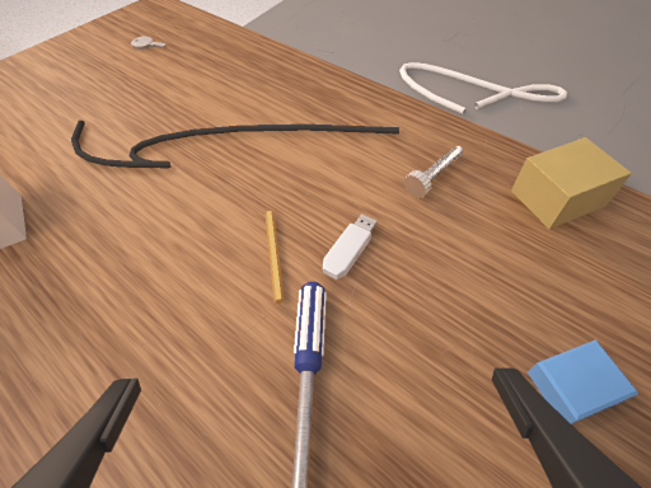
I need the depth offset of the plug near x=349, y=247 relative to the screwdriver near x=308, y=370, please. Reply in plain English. Along the depth axis, the plug near x=349, y=247 lies beyond the screwdriver near x=308, y=370 by 4.9 centimetres.
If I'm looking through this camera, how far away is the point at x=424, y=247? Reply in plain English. In camera coordinates, the point at x=424, y=247 has a depth of 26.4 centimetres.
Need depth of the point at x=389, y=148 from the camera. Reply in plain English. The camera's distance to the point at x=389, y=148 comes out to 32.2 centimetres.
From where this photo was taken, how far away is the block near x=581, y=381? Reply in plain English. The block near x=581, y=381 lies at roughly 19.3 centimetres from the camera.
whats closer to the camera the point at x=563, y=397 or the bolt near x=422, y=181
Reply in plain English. Depth-wise, of the point at x=563, y=397 and the bolt near x=422, y=181, the nearer is the point at x=563, y=397.
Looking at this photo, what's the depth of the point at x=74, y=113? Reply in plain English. The point at x=74, y=113 sits 36.4 centimetres from the camera.
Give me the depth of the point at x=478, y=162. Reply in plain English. The point at x=478, y=162 appears at a camera distance of 30.9 centimetres.
